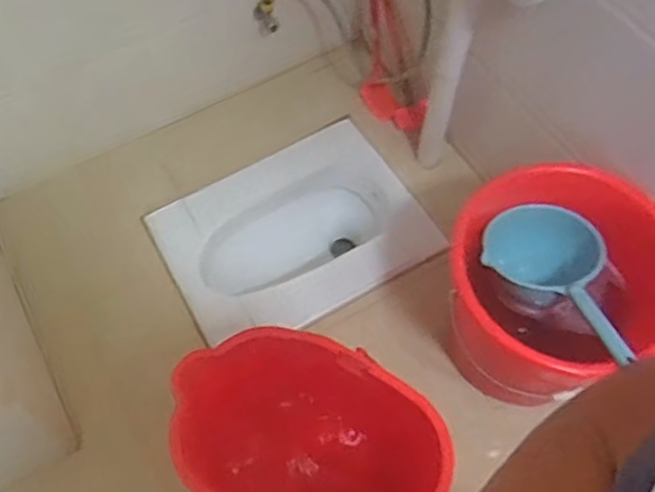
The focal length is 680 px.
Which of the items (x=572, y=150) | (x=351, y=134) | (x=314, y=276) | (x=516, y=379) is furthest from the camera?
(x=351, y=134)

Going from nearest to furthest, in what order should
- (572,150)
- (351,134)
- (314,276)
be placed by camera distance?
(572,150) < (314,276) < (351,134)

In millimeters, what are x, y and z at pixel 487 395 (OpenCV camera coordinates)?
(298, 279, 1301)

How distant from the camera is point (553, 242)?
119.6cm

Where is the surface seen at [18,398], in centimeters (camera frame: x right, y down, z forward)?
(-52.5, 25.8, 114.2)

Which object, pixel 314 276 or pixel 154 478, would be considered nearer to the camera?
pixel 154 478

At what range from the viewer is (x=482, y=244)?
1202mm

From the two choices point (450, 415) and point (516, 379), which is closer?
point (516, 379)

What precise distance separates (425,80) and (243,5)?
1.491 feet

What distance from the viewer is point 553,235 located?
1192 mm

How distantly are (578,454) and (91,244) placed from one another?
134.2 centimetres

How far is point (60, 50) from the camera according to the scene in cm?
139.3

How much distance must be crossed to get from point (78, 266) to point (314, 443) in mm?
645

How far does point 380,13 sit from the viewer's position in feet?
5.187

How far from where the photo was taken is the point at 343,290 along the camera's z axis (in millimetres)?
1427

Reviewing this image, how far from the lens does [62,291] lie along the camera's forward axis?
142.0cm

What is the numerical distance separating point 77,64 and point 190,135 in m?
0.306

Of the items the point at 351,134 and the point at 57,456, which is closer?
the point at 57,456

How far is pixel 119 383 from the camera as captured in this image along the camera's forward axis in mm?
1337

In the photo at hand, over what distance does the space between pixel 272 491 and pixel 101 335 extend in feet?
1.611

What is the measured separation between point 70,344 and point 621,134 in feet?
3.628

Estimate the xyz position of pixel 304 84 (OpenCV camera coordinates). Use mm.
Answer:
(-58, -395, 1672)

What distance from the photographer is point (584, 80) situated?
1186 mm
